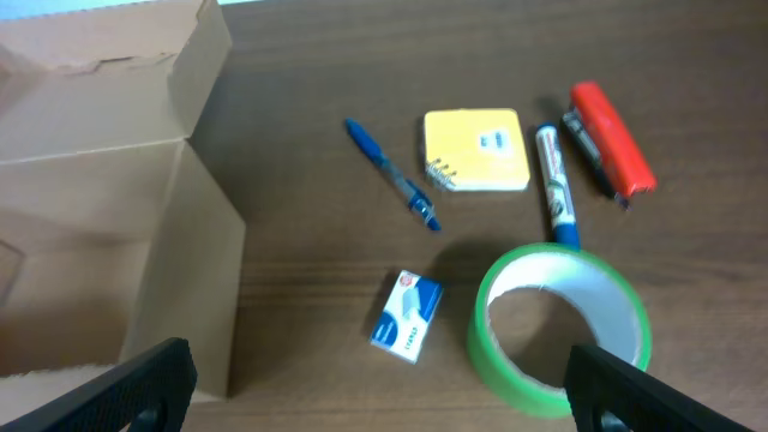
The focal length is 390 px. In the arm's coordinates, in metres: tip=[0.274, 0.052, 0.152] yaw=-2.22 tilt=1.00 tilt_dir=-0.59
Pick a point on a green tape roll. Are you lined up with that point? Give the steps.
Green tape roll: at (571, 274)
Where the gripper would land if lowered straight down: (405, 420)
Gap right in the image ≈ 0.106 m
Gap up in the image ≈ 0.079 m
Image right, in the arm's axes = (cos(yaw), sin(yaw)) = (cos(-2.22), sin(-2.22)) = (-0.605, -0.797)
Image up, in the arm's axes = (-sin(yaw), cos(yaw)) = (0.797, -0.605)
Move = gap right × image right + gap up × image up = 0.106 × (-0.605, -0.797) + 0.079 × (0.797, -0.605) = (-0.001, -0.132) m
Goal = tip + move = (0.274, 0.052) + (-0.001, -0.132) = (0.273, -0.080) m
Length of the move = √((-0.001)² + (-0.132)²) = 0.132 m
Lined up (within 0.02 m)? 0.132 ≥ 0.02, so no
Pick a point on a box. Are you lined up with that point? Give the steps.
Box: at (401, 328)
Where the gripper would land if lowered straight down: (405, 420)
Gap right in the image ≈ -0.001 m
Gap up in the image ≈ 0.052 m
Image right, in the arm's axes = (cos(yaw), sin(yaw)) = (cos(-2.22), sin(-2.22)) = (-0.605, -0.797)
Image up, in the arm's axes = (-sin(yaw), cos(yaw)) = (0.797, -0.605)
Move = gap right × image right + gap up × image up = -0.001 × (-0.605, -0.797) + 0.052 × (0.797, -0.605) = (0.042, -0.031) m
Goal = tip + move = (0.274, 0.052) + (0.042, -0.031) = (0.316, 0.021) m
Length of the move = √(0.042² + (-0.031)²) = 0.052 m
Lined up (within 0.02 m)? 0.052 ≥ 0.02, so no
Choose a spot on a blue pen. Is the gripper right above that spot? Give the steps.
Blue pen: at (420, 204)
Where the gripper would land if lowered straight down: (405, 420)
Gap right in the image ≈ 0.015 m
Gap up in the image ≈ 0.149 m
Image right, in the arm's axes = (cos(yaw), sin(yaw)) = (cos(-2.22), sin(-2.22)) = (-0.605, -0.797)
Image up, in the arm's axes = (-sin(yaw), cos(yaw)) = (0.797, -0.605)
Move = gap right × image right + gap up × image up = 0.015 × (-0.605, -0.797) + 0.149 × (0.797, -0.605) = (0.110, -0.102) m
Goal = tip + move = (0.274, 0.052) + (0.110, -0.102) = (0.384, -0.050) m
Length of the move = √(0.110² + (-0.102)²) = 0.150 m
Lined up (within 0.02 m)? 0.150 ≥ 0.02, so no
